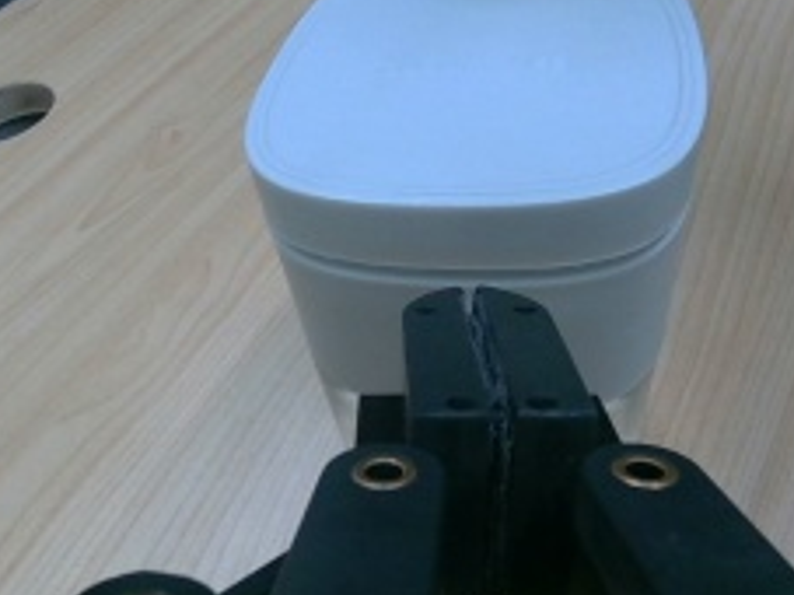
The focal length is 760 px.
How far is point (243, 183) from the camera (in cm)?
30.7
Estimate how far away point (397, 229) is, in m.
0.11
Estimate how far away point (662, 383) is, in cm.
22.4
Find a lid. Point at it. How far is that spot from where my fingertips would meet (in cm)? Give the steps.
Where the fingertips would meet: at (484, 378), depth ~ 11.2 cm
Lid: at (473, 127), depth ~ 10.8 cm
Forward = object depth - fingertip depth = 10.8 - 11.2 = -0.4 cm
Right of the fingertips ~ -0.2 cm
Down from the fingertips ~ -3.6 cm
Distance = sqrt(forward**2 + right**2 + down**2) = sqrt((-0.4)**2 + (-0.2)**2 + (-3.6)**2) = 3.6 cm
